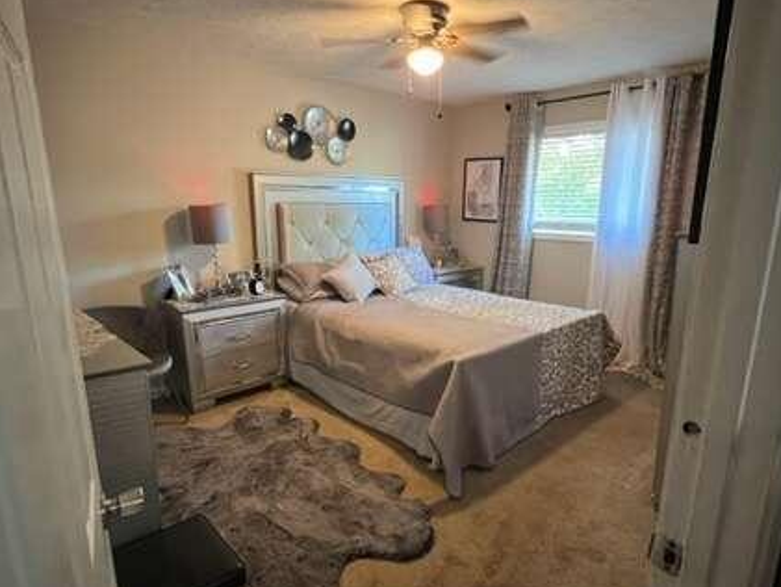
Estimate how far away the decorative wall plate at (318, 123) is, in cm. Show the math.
Endpoints: (318, 105), (318, 146)
Real size ≈ 33.8 cm
Size in pixels = 146 − 105 = 41 px
Focal length ≈ 460 px
Depth = focal length × real size / size in pixels = 460 × 33.8 / 41 = 379.2 cm
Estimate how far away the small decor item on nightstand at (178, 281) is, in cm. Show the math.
Endpoints: (174, 263), (186, 299)
Real size ≈ 25.9 cm
Size in pixels = √((186 − 174)² + (299 − 263)²) = 38 px
Depth = focal length × real size / size in pixels = 460 × 25.9 / 38 = 313.5 cm
